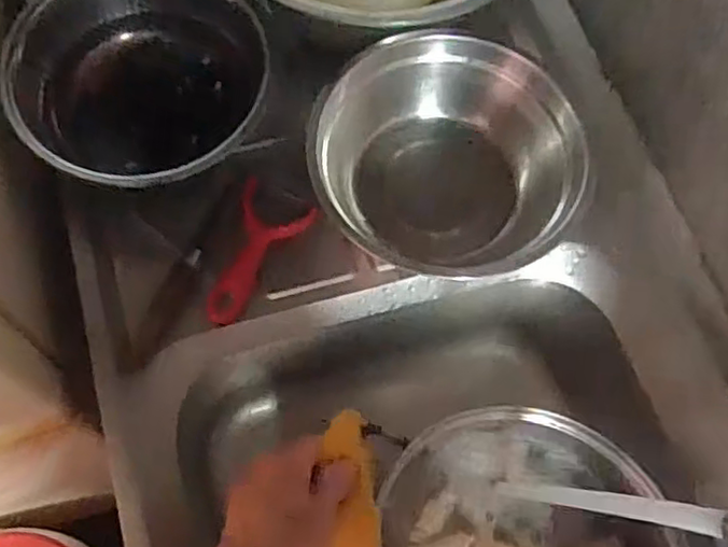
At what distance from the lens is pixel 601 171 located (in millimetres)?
726

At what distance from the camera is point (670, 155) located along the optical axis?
2.245 feet

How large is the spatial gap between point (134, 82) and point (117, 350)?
259mm

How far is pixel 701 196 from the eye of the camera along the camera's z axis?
25.72 inches

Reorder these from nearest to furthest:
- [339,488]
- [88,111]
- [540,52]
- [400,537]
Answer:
[339,488] → [400,537] → [88,111] → [540,52]

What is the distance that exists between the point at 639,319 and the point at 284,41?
1.403 feet

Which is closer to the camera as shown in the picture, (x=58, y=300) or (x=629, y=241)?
(x=58, y=300)

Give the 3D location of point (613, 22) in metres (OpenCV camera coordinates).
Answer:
(0.230, -0.236, 0.718)

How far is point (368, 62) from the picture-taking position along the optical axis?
61.9 cm

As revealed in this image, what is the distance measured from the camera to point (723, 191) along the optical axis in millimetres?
624

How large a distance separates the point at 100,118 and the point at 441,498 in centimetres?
46.0

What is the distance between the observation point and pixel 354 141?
2.131 ft

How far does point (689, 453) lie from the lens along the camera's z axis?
61.1 cm

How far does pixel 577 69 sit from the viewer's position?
75.5 cm

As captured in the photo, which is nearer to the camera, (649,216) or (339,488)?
(339,488)

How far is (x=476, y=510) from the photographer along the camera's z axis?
22.06 inches

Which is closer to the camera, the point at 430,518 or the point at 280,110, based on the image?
the point at 430,518

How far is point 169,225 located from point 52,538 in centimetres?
69.7

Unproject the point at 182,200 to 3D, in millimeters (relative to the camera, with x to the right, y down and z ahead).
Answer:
(-166, -66, 626)

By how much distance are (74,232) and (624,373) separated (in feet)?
1.642

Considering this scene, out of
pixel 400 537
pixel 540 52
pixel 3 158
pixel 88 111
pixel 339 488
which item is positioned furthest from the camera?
pixel 540 52

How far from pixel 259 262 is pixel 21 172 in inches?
9.04

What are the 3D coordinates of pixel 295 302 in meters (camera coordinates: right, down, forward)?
(-0.064, 0.026, 0.631)
